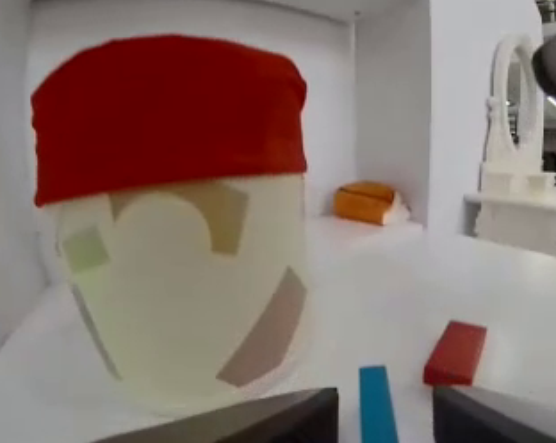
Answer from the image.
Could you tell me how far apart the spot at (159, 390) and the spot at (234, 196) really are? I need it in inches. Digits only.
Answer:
4.3
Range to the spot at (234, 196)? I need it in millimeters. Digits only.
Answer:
132
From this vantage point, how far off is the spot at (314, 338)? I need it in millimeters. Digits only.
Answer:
189
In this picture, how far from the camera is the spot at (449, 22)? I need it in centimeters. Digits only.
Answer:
68.7
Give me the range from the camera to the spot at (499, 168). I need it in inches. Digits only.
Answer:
33.8
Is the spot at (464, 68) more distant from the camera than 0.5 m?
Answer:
Yes.
